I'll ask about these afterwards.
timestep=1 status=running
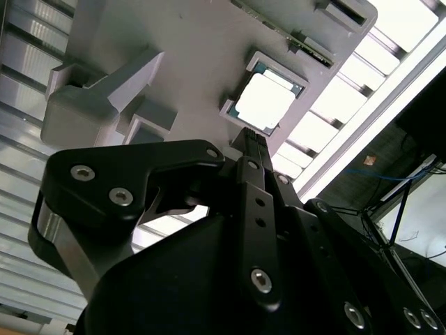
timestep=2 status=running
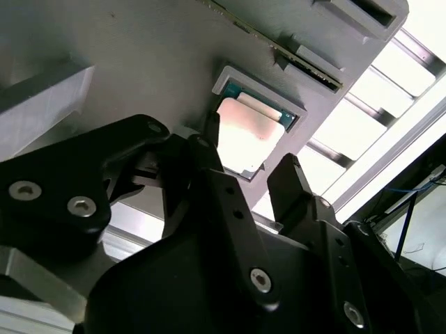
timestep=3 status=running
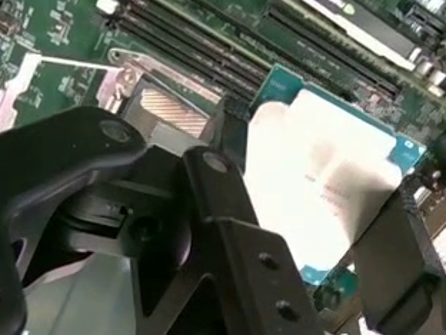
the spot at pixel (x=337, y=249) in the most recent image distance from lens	157 millimeters
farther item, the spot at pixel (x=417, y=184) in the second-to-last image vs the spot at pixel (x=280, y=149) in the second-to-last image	the spot at pixel (x=417, y=184) in the second-to-last image
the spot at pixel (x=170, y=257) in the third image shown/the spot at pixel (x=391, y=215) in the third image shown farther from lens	the spot at pixel (x=391, y=215) in the third image shown
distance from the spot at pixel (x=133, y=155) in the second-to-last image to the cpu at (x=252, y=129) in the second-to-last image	87 millimeters
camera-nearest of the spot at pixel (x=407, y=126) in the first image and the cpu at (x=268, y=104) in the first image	the cpu at (x=268, y=104) in the first image
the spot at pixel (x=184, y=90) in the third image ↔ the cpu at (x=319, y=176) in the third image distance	202 millimeters
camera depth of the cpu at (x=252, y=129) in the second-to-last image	167 millimeters
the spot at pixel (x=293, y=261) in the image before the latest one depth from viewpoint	82 millimeters
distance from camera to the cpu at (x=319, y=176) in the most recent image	146 millimeters
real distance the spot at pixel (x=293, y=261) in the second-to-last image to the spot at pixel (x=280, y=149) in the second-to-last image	118 millimeters
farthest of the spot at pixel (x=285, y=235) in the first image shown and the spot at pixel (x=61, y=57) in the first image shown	the spot at pixel (x=61, y=57) in the first image shown
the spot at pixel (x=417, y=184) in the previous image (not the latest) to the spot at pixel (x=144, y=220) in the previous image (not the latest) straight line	1024 millimeters
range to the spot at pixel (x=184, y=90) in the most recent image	337 millimeters
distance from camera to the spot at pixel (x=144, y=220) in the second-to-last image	238 millimeters
